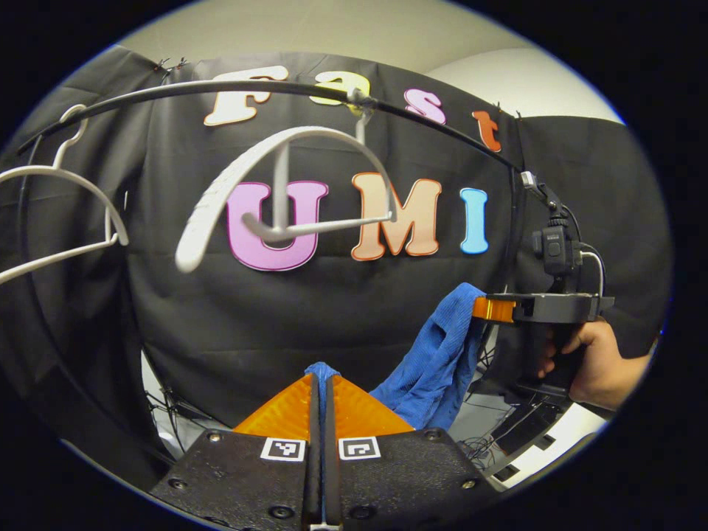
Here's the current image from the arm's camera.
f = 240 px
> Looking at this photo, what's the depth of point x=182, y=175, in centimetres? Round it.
Point x=182, y=175 sits about 47 centimetres away.
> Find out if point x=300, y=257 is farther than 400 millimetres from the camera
yes
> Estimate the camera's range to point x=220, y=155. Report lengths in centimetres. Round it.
Depth: 49 centimetres.
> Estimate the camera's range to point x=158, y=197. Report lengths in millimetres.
The depth is 460 millimetres.
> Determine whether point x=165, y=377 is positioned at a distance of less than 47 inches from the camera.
yes
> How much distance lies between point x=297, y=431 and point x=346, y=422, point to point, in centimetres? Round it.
I'd say 2 centimetres.
